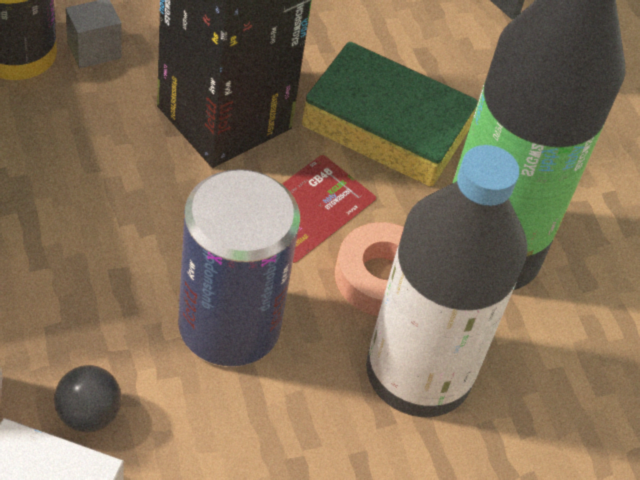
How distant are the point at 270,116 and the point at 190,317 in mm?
187

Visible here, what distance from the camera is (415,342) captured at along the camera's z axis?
74.8cm

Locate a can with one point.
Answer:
(236, 266)

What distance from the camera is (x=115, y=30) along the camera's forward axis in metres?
0.936

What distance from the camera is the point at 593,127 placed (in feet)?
2.464

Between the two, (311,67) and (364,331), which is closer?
(364,331)

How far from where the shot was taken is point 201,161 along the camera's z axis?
0.911 meters

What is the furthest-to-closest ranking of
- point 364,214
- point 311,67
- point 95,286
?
point 311,67 > point 364,214 > point 95,286

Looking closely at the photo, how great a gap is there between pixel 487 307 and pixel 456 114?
0.804ft

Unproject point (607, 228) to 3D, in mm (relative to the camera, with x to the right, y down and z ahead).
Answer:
(205, -8, 919)

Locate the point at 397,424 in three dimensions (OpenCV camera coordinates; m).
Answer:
(0.048, 0.115, 0.803)

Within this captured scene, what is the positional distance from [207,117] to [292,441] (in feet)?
0.762

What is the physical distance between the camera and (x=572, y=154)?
0.764m

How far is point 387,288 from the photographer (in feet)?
2.489

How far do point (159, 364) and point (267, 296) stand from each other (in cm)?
9.8

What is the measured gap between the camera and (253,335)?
78.4cm

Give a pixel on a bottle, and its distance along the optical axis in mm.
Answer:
(448, 288), 698 mm

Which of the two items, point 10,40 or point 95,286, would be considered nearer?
point 95,286

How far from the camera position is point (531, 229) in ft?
2.686
